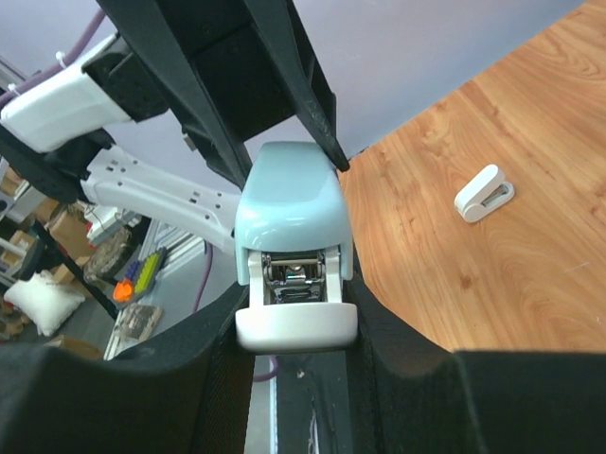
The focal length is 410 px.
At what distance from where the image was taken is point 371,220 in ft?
1.936

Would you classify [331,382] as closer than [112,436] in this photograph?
No

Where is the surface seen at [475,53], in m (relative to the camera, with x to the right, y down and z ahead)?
(0.297, -0.298, 0.680)

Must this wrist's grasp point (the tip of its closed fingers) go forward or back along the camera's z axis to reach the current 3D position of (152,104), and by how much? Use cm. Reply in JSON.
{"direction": "forward", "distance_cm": 17.2}

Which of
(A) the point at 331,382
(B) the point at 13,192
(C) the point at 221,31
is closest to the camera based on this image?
(C) the point at 221,31

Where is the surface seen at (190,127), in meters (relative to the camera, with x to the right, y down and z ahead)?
(-0.054, -0.048, 0.197)

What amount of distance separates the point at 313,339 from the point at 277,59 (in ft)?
0.380

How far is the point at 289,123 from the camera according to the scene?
0.744 m

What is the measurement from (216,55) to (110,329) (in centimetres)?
306.3

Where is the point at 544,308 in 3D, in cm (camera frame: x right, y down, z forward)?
(22.1, 7.5, 36.1)

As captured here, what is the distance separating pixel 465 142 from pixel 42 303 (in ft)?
12.443

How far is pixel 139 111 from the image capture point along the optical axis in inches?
13.04

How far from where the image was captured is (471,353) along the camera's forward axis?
0.033 metres

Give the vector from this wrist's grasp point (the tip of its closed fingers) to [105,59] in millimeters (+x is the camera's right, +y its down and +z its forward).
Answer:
(-147, -144, 157)

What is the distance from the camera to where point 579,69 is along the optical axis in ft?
1.661

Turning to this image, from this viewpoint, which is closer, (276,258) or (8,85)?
(276,258)

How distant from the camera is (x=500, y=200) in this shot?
455 mm

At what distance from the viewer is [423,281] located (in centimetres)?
46.8

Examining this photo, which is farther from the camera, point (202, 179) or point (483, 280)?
point (202, 179)

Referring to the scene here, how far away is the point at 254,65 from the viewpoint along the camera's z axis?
201 millimetres

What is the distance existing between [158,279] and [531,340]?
78.8 centimetres

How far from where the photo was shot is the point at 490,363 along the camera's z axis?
3.2 cm

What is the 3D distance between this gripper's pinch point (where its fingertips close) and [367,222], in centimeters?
45.6

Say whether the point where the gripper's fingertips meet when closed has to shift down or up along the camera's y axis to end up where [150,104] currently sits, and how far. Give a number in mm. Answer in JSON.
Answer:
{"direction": "up", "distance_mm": 115}

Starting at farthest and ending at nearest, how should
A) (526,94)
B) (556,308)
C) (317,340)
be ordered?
(526,94) → (556,308) → (317,340)

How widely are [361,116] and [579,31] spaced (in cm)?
35.4

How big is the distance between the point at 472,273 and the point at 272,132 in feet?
1.505
